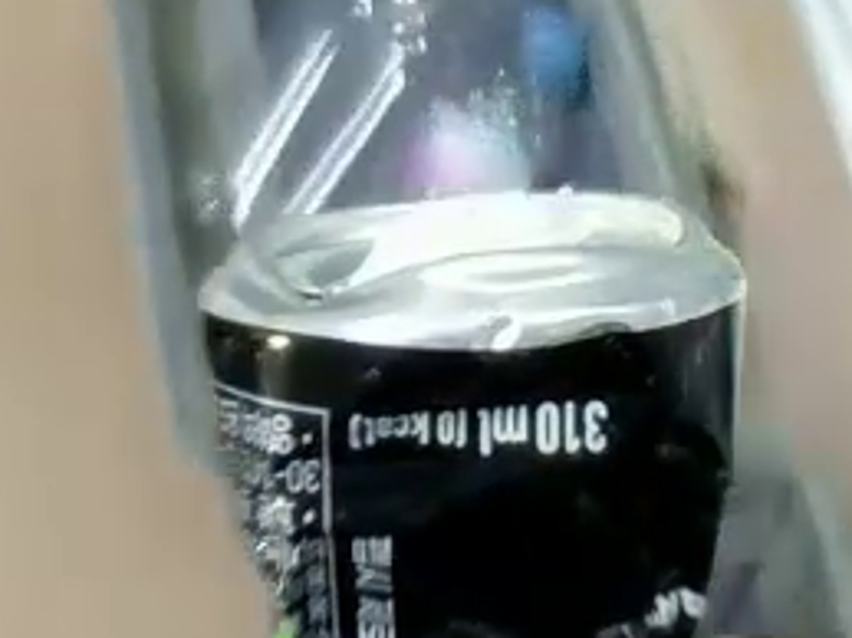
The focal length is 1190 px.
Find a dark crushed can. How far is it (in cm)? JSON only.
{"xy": [478, 396], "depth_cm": 9.8}
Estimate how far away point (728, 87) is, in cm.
52.0
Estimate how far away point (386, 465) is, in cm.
9.9
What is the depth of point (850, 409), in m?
0.47
